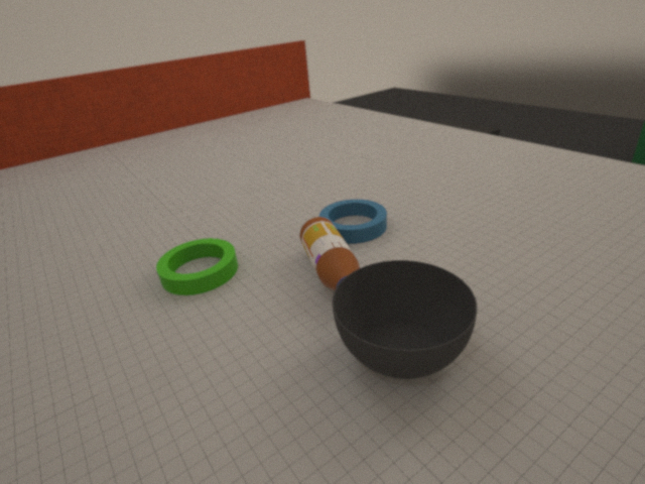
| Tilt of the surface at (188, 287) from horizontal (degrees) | 90 |
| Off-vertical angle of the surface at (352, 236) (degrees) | 0 |
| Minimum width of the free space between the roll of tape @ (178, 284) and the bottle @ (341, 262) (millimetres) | 91 |
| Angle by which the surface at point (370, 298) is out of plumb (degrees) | 27 |
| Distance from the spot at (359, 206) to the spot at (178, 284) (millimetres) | 304 |
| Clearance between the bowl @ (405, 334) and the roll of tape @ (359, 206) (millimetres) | 153 |
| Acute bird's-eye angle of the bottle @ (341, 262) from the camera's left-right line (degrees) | 74 |
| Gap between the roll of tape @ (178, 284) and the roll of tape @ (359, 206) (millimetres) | 135 |
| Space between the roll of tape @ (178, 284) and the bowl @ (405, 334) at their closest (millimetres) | 187 |
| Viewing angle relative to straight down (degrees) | 60 |
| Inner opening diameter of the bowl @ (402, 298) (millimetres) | 129 |
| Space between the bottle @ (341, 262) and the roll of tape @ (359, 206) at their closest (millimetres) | 7 |
